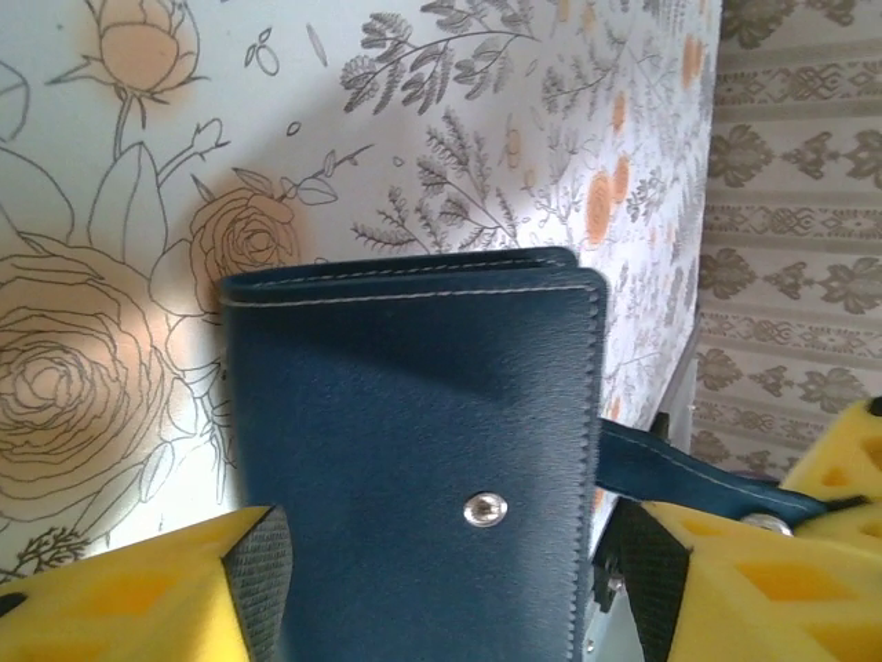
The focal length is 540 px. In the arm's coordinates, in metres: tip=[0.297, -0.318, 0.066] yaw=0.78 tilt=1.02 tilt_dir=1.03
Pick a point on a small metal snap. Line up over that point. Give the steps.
Small metal snap: pixel (485, 509)
Going straight down, the gripper lands at: (337, 485)
Error right in the image ≈ 0.021 m
Error up in the image ≈ -0.010 m
Image right, in the arm's axes = (cos(yaw), sin(yaw)) = (cos(0.78), sin(0.78)) = (0.711, 0.703)
Image up, in the arm's axes = (-sin(yaw), cos(yaw)) = (-0.703, 0.711)
Move = error right · image right + error up · image up = 0.021 · (0.711, 0.703) + (-0.010) · (-0.703, 0.711) = (0.022, 0.008) m
New position = tip + move = (0.297, -0.318) + (0.022, 0.008) = (0.319, -0.310) m
Length of the move = √(0.022² + 0.008²) = 0.023 m
Lined up already (within 0.02 m)? 0.023 ≥ 0.02, so no
